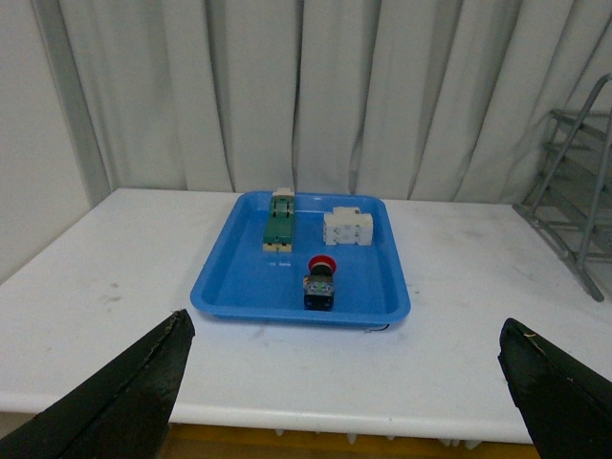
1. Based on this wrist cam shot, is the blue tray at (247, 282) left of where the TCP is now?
Yes
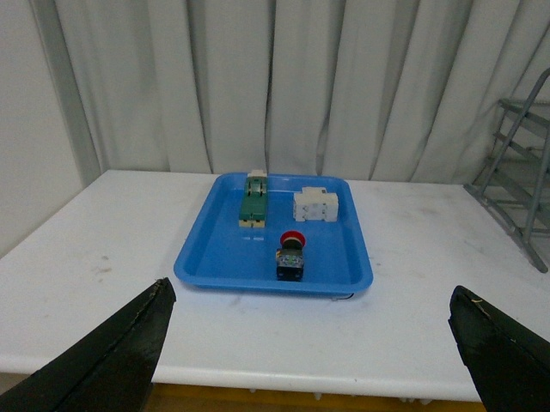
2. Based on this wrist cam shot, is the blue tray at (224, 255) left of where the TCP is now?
Yes
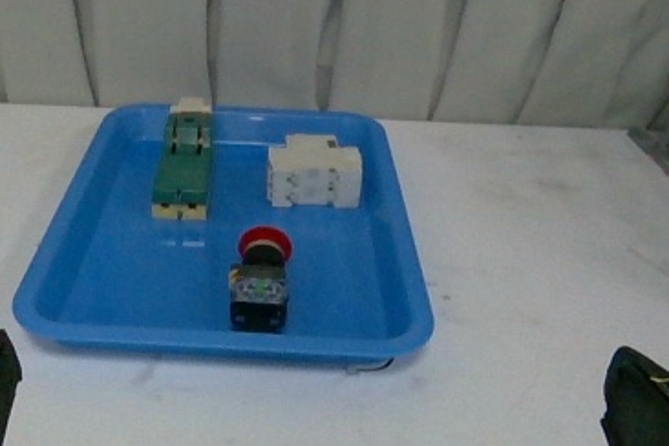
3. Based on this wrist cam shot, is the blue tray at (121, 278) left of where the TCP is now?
Yes
